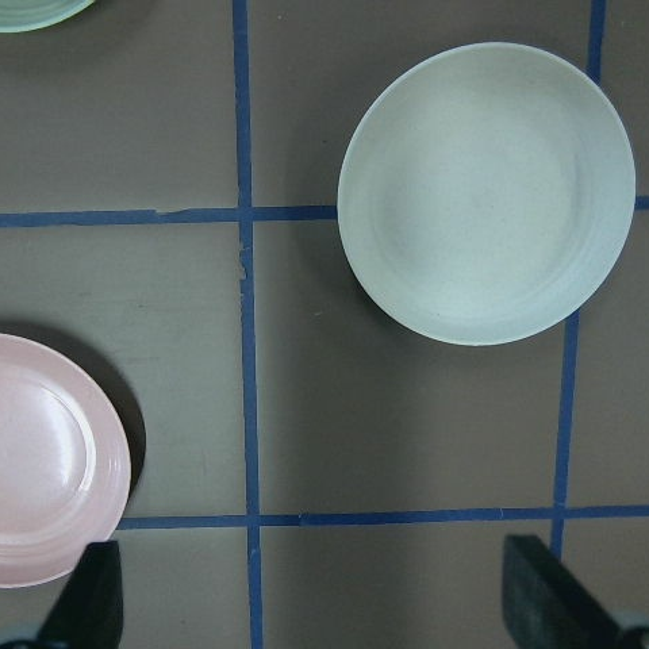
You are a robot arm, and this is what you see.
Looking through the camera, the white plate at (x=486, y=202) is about 44.6 centimetres away.
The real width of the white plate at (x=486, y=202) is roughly 20.0 centimetres.
